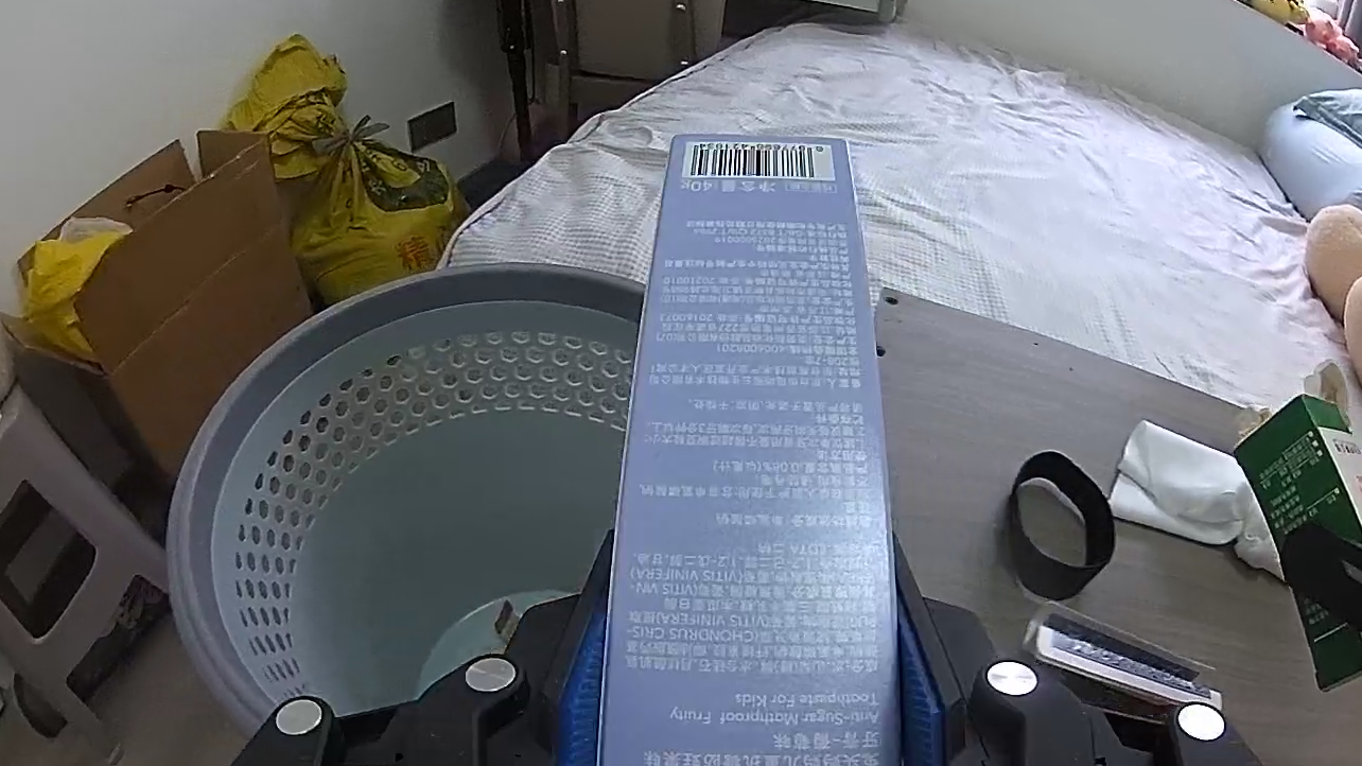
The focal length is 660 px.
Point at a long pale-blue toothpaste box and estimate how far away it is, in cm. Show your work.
Location: (756, 445)
Edges: (617, 496), (890, 504)
Size in pixels = √((890 - 617)² + (504 - 496)²) = 273 px
Actual size ≈ 4.3 cm
Distance = focal length × actual size / size in pixels = 660 × 4.3 / 273 = 10.4 cm
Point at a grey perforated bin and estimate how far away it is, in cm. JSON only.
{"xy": [248, 422], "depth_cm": 22.5}
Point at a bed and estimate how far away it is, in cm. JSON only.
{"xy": [958, 177], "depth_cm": 73.5}
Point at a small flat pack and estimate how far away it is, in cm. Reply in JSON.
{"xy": [1116, 655], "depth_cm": 19.7}
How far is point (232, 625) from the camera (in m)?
0.170
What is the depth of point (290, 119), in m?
0.874
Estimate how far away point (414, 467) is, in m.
0.338
